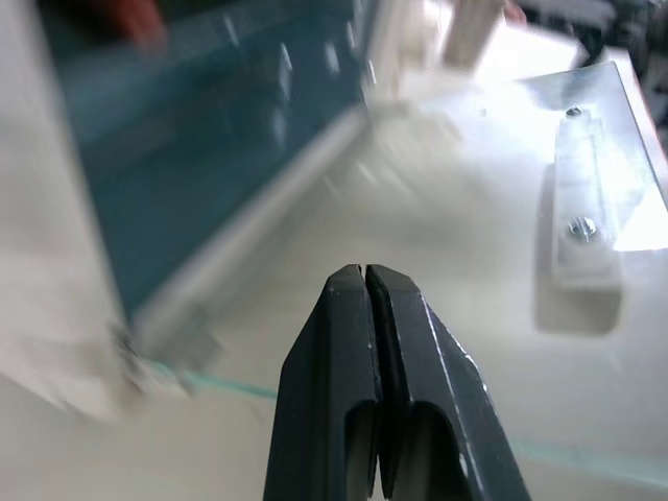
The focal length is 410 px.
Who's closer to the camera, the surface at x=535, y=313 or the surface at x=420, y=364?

It looks like the surface at x=420, y=364 is nearer.

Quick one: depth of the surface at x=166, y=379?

5.6 inches.

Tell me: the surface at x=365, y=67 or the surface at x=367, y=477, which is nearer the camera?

The surface at x=367, y=477, I think.

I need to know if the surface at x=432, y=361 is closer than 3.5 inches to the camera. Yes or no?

yes

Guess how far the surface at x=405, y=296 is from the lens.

It's 2.9 inches away.

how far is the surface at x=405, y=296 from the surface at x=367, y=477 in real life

The distance is about 1.2 inches.

